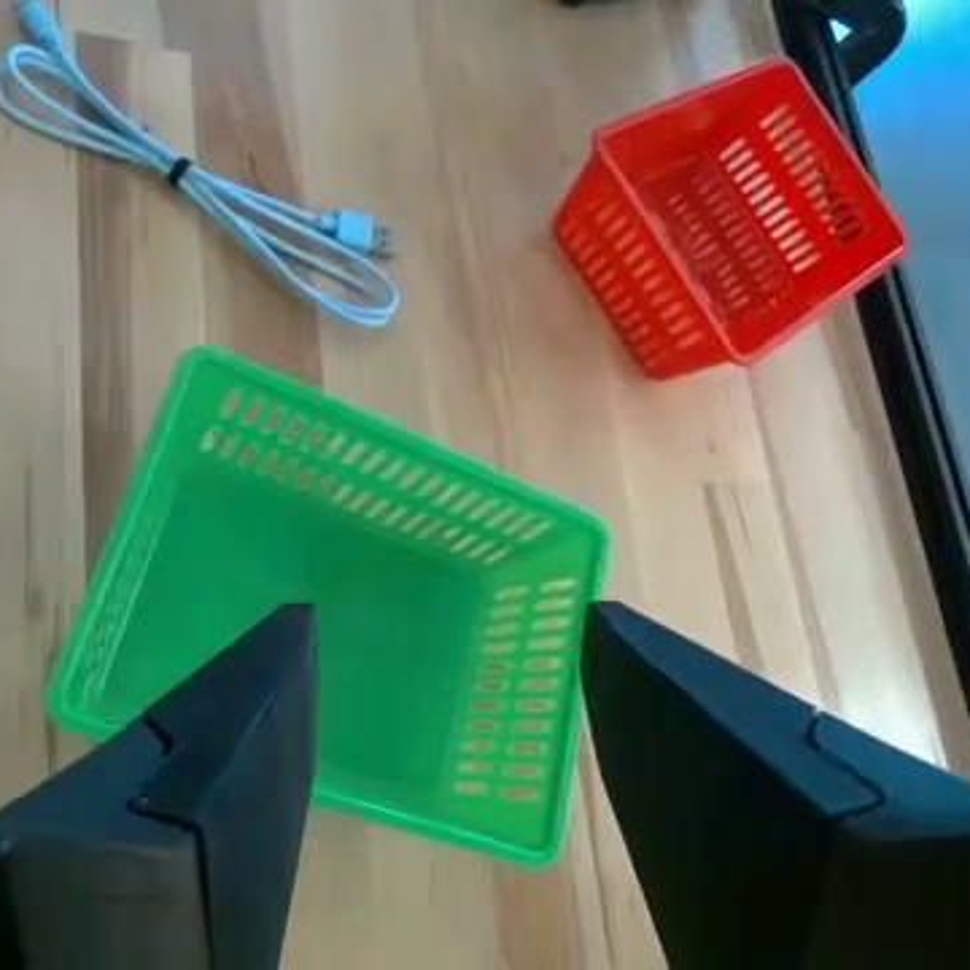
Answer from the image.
the green basket at x=295, y=507 fingertip range: 8 inches
wrist-cam fingertip alignment to the red basket at x=726, y=224: Right by 7 inches / up by 1 inch
the red basket at x=726, y=224 forward distance from tips along the tool axis: 15 inches
